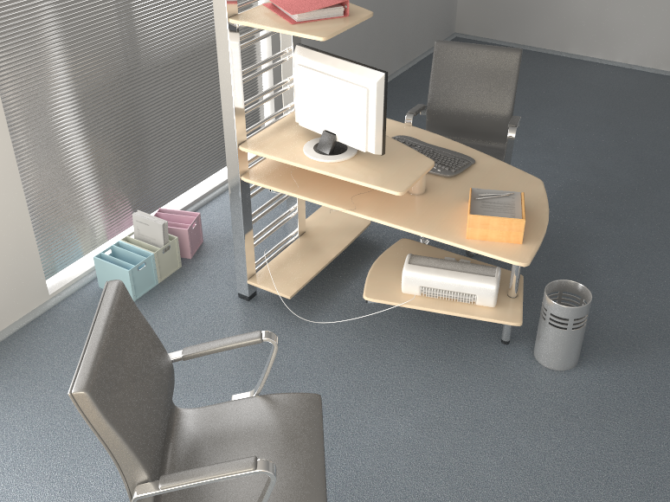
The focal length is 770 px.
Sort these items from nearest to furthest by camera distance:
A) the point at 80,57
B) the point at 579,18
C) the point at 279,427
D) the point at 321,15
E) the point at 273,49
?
the point at 279,427 < the point at 321,15 < the point at 80,57 < the point at 273,49 < the point at 579,18

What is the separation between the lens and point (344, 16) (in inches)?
125

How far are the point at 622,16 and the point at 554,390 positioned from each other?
4.50m

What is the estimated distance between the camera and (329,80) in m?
3.27

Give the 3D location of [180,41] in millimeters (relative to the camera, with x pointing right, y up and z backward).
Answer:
(-870, 1184, -4312)

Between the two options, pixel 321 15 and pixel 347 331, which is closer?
pixel 321 15

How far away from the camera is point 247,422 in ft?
8.40

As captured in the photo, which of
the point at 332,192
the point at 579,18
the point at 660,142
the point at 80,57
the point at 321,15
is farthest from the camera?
the point at 579,18

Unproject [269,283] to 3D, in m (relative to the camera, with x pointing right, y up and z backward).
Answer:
(-0.33, -0.16, -3.88)

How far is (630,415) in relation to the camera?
10.8 feet

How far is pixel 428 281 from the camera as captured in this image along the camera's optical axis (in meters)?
3.46

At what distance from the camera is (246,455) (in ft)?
8.01

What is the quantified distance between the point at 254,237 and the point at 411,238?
1025mm

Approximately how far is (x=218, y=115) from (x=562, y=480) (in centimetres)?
299

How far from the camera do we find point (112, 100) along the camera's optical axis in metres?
4.01

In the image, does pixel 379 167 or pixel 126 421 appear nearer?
pixel 126 421

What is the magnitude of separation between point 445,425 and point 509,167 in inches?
49.4

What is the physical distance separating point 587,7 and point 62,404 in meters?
5.63

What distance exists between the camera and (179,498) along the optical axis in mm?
2362

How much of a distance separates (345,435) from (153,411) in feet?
3.72

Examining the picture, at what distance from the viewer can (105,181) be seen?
4140mm

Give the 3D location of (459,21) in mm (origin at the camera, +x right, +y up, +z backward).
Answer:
(1230, 2275, -7496)
